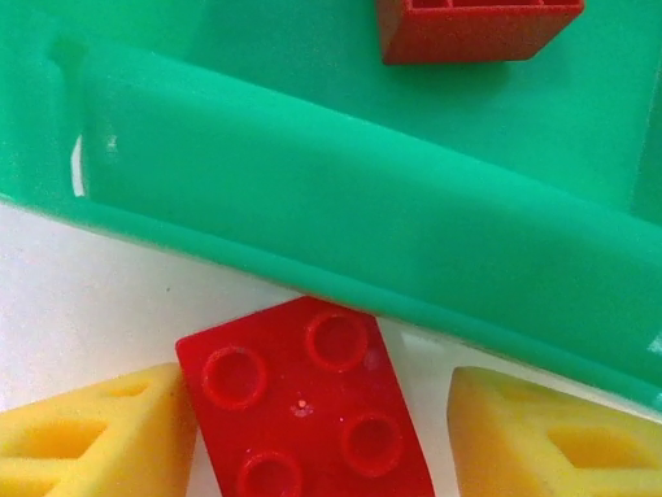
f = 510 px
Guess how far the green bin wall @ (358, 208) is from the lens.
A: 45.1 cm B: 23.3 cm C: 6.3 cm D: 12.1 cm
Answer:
C
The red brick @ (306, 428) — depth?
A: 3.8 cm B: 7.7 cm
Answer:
B
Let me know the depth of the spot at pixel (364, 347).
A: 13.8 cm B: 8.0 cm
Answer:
B
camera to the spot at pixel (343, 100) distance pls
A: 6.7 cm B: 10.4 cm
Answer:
B
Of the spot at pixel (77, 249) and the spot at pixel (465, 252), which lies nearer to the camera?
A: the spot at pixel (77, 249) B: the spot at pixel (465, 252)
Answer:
B
